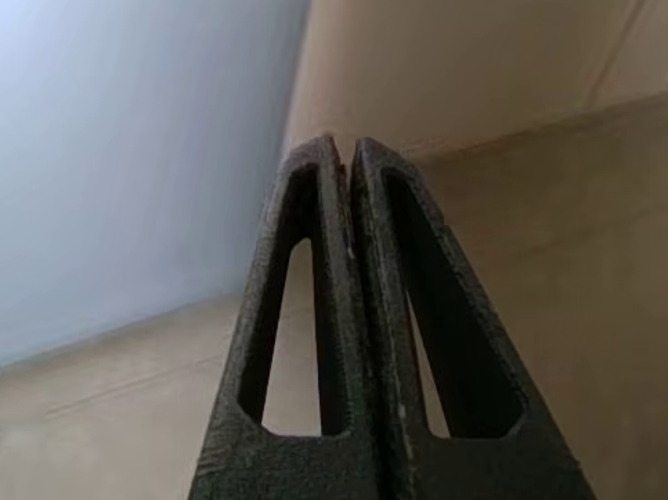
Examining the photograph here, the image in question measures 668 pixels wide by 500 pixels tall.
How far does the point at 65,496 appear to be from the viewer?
3.492 ft

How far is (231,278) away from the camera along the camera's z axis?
119.1cm

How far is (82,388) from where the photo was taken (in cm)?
114.5

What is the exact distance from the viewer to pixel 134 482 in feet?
3.572
